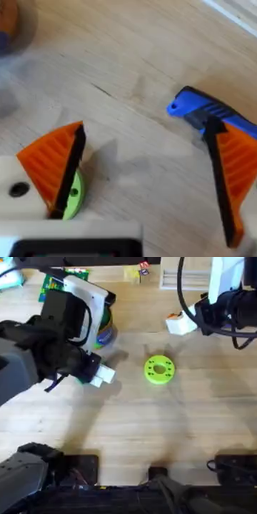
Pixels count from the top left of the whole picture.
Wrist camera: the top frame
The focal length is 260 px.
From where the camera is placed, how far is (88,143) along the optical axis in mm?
347

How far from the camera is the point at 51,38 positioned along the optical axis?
0.382 meters

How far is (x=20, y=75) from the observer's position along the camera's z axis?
36.8cm

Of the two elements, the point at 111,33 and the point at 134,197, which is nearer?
the point at 134,197

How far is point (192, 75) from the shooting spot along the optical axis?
0.368 meters

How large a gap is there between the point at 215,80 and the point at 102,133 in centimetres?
17.6

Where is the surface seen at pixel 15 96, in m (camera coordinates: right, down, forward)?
(-0.153, -0.044, 0.361)

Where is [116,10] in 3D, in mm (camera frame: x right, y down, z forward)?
(-18, -178, 392)

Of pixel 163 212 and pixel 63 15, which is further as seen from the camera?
pixel 63 15

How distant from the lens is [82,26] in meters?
0.387

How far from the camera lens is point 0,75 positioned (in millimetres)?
369

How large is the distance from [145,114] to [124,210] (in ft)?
0.420

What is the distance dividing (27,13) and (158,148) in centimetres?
27.7

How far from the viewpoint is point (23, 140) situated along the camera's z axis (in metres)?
0.347

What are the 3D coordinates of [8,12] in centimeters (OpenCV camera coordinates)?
(-14.8, -14.4, 32.6)

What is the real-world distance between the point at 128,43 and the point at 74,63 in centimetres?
8.3

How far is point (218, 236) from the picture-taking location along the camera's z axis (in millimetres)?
319

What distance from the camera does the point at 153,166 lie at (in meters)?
0.339

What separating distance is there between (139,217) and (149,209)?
0.016m

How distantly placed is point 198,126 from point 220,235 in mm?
136

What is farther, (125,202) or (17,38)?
(17,38)
